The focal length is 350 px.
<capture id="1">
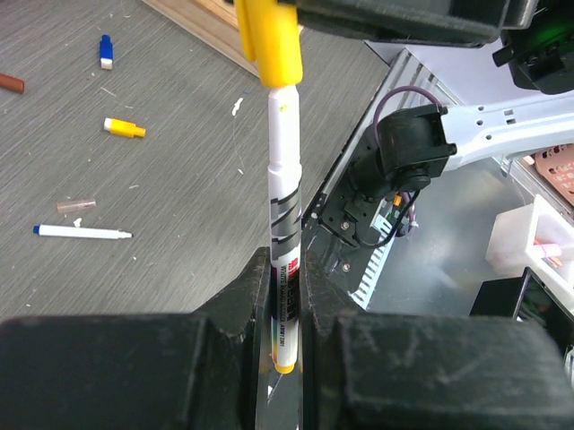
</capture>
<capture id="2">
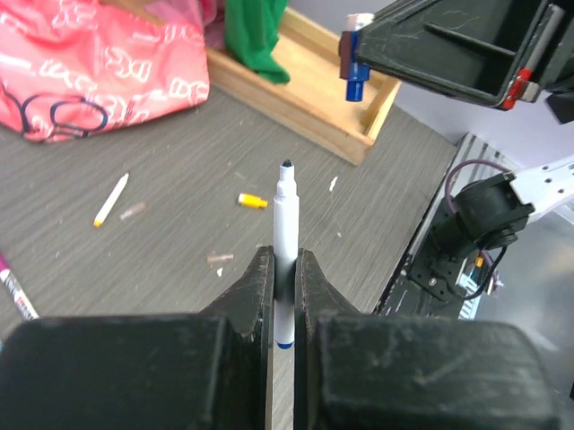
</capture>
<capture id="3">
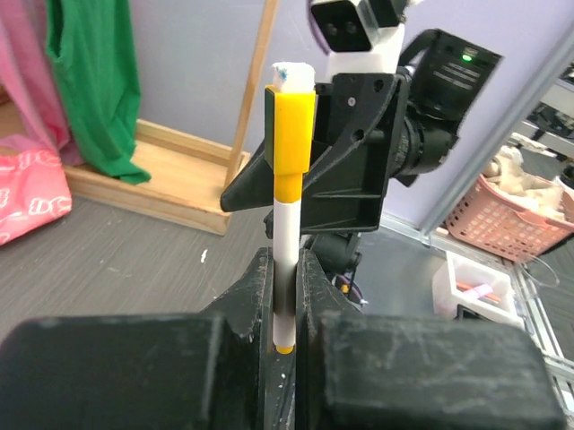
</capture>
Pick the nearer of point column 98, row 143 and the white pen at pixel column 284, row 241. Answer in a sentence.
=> That's the white pen at pixel column 284, row 241.
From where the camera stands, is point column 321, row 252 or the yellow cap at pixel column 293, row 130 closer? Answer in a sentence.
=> The yellow cap at pixel column 293, row 130 is closer to the camera.
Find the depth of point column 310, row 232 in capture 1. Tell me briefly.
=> Depth: 45.3 cm.
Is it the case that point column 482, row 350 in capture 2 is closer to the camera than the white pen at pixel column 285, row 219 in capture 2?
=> yes
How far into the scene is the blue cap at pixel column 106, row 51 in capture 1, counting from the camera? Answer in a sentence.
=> It's roughly 38.8 cm from the lens.
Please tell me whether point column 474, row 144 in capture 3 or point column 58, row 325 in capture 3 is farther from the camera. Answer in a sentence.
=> Point column 474, row 144 in capture 3 is the more distant one.
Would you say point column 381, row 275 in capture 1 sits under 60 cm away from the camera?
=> yes
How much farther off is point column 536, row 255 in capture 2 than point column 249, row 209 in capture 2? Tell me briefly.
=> Roughly 12.4 cm.
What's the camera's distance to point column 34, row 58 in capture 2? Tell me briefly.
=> 45.1 cm, roughly.
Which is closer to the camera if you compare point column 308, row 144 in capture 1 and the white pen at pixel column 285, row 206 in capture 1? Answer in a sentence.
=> The white pen at pixel column 285, row 206 in capture 1 is in front.
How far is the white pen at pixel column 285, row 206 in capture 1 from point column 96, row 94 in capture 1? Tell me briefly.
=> About 37.2 cm apart.
